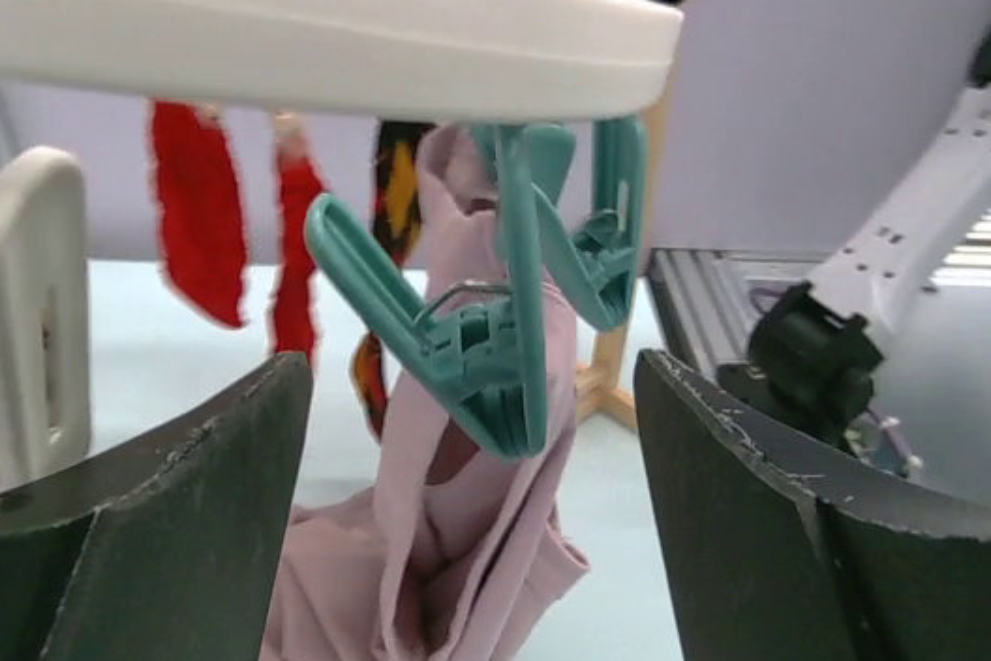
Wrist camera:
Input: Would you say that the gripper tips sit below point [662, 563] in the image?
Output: no
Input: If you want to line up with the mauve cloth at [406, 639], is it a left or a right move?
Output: left
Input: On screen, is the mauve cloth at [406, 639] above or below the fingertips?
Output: below
